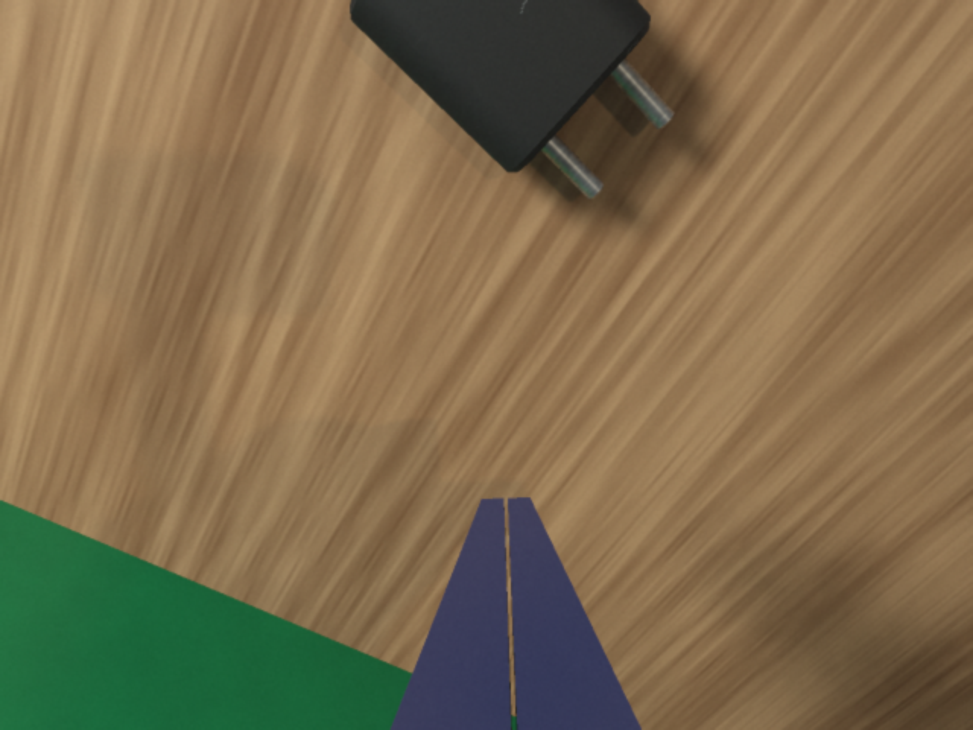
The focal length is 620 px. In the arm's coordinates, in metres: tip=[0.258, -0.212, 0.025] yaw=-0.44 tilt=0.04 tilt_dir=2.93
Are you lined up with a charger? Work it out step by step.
Charger: pixel (516, 67)
Where the gripper would land: (510, 373)
Gap right in the image ≈ 0.003 m
Gap up in the image ≈ 0.072 m
Image right, in the arm's axes = (cos(yaw), sin(yaw)) = (cos(-0.44), sin(-0.44)) = (0.905, -0.426)
Image up, in the arm's axes = (-sin(yaw), cos(yaw)) = (0.426, 0.905)
Move = gap right × image right + gap up × image up = 0.003 × (0.905, -0.426) + 0.072 × (0.426, 0.905) = (0.033, 0.064) m
Goal = tip + move = (0.258, -0.212) + (0.033, 0.064) = (0.291, -0.148) m
Distance to move = √(0.033² + 0.064²) = 0.072 m
Lined up (within 0.02 m)? 0.072 ≥ 0.02, so no
